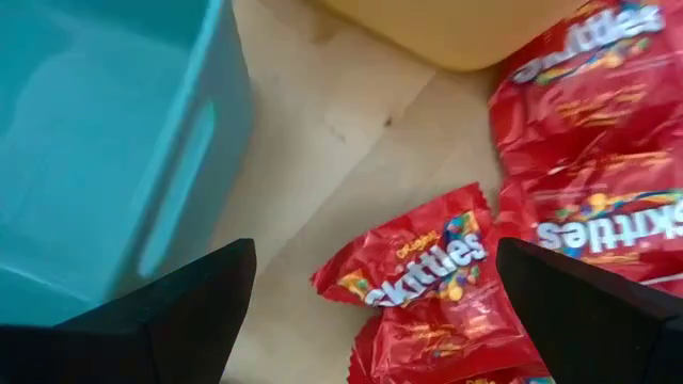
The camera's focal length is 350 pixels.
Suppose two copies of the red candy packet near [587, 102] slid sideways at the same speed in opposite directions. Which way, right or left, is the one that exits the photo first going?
Right
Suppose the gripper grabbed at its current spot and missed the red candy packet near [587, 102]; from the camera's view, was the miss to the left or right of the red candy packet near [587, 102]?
Left
